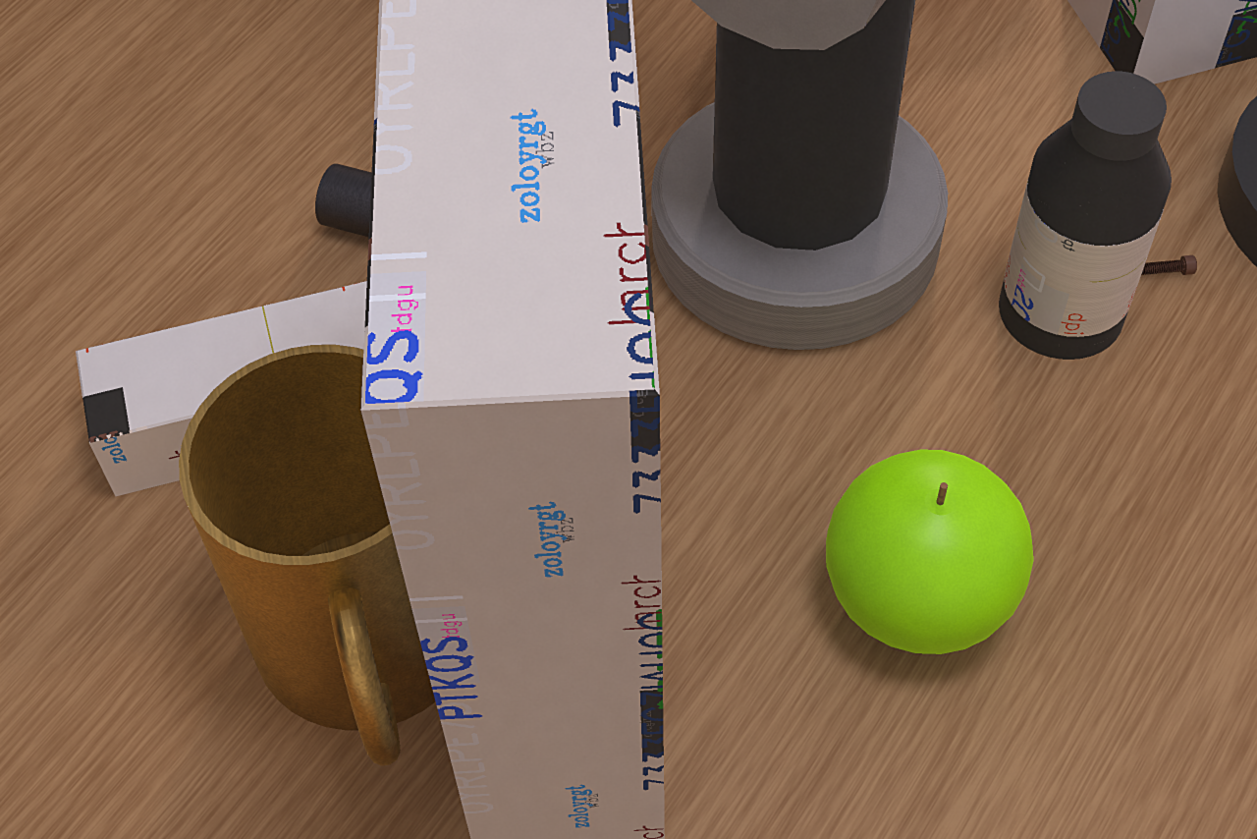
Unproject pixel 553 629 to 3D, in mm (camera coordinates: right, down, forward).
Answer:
(-17, 47, 397)

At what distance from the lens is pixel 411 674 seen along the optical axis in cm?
59.1

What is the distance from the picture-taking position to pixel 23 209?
74.8cm

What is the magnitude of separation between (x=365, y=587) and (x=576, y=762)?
4.26 inches

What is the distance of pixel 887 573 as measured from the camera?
0.580 m

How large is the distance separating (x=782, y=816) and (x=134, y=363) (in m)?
0.286

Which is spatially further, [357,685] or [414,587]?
[357,685]

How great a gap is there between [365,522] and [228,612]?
0.058 metres

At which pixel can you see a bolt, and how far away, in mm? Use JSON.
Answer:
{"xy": [1170, 266], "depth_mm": 711}

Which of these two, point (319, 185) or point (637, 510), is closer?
point (637, 510)

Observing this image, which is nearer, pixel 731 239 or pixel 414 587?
pixel 414 587

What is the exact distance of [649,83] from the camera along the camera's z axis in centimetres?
78.2

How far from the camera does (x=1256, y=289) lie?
71.1cm

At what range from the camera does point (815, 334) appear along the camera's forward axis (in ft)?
2.251

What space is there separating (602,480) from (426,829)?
0.281 meters

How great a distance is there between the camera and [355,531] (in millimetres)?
650

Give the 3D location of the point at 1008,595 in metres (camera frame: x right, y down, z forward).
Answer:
(0.125, 0.058, 0.586)

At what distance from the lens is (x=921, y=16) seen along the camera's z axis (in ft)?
2.631
